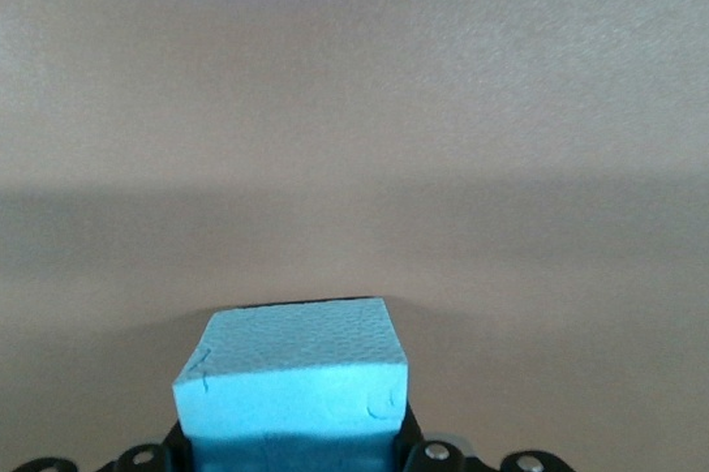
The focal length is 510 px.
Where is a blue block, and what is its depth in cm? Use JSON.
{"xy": [289, 391], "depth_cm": 12.3}
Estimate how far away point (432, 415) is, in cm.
19.5
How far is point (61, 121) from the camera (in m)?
0.18
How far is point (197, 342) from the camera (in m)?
0.19
